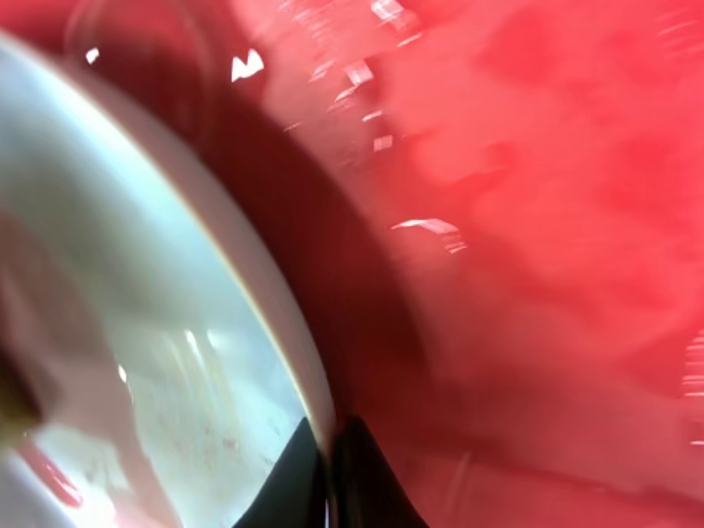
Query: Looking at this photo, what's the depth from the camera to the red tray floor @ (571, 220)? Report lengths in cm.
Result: 6.8 cm
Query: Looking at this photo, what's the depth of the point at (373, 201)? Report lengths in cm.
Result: 8.0 cm
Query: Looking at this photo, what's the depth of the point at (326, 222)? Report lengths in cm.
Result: 8.5 cm
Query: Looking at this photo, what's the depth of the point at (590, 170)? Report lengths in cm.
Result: 6.5 cm
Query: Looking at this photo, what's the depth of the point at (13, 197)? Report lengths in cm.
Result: 11.7 cm
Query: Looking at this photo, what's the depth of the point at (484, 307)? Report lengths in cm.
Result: 7.8 cm
